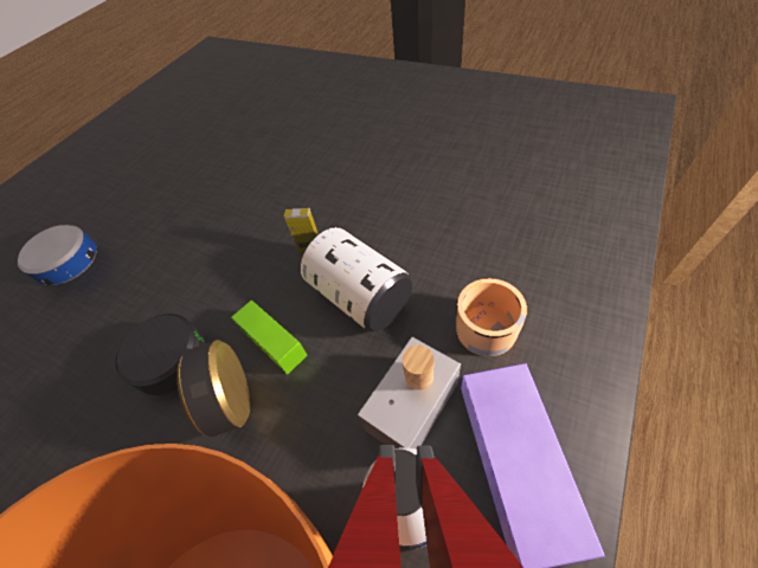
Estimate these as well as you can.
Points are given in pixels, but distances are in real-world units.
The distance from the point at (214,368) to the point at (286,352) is 75 millimeters.
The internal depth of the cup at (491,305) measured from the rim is 43 millimeters.
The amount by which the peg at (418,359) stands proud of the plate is 36 millimeters.
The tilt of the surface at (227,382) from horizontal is 90°.
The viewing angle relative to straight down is 35°.
